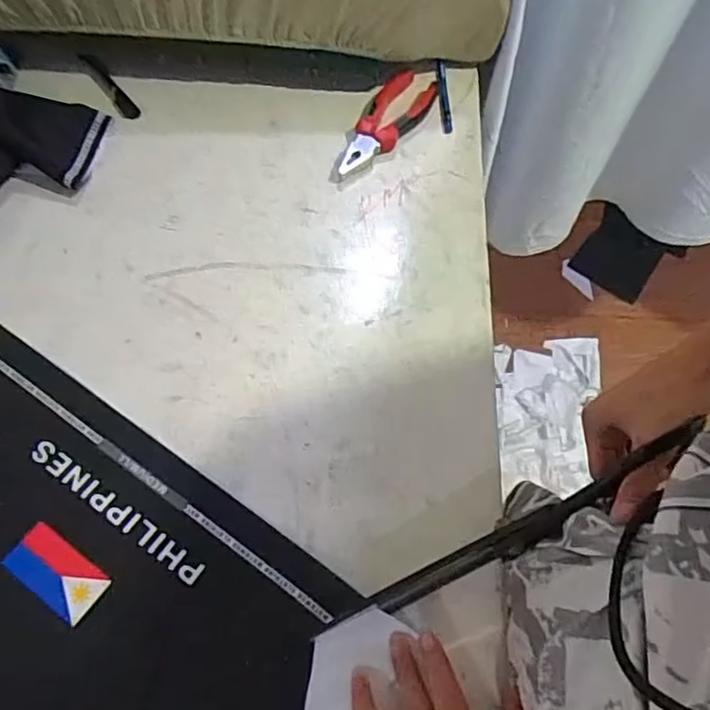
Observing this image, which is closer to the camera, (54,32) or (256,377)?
(256,377)

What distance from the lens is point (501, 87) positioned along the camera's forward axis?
28.56 inches

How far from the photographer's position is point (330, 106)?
0.700 metres

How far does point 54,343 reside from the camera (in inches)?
20.97

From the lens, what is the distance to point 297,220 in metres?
0.597

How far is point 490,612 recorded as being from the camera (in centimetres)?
42.9

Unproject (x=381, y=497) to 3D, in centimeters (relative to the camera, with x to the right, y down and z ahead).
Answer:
(2.0, 10.7, 46.4)

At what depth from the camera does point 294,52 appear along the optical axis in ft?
2.144

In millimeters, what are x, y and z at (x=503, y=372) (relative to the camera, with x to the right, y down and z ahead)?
(343, 40, 1424)

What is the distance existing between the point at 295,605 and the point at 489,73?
60.2cm

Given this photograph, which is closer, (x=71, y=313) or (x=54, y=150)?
(x=71, y=313)

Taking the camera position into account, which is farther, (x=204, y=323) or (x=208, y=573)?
(x=204, y=323)

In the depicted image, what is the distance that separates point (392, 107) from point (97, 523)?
491 millimetres

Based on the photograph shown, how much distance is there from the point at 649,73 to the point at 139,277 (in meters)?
0.709

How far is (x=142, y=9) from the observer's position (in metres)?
0.635

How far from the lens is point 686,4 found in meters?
0.756

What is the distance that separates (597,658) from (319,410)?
262 mm

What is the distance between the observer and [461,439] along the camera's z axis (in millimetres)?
485

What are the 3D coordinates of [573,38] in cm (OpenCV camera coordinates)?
(26.1, -37.8, 73.6)

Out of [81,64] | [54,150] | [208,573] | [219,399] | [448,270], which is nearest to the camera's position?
[208,573]

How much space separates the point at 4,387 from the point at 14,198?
0.219 meters

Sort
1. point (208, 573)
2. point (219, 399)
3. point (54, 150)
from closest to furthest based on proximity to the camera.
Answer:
point (208, 573) → point (219, 399) → point (54, 150)

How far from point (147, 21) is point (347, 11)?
0.213 meters
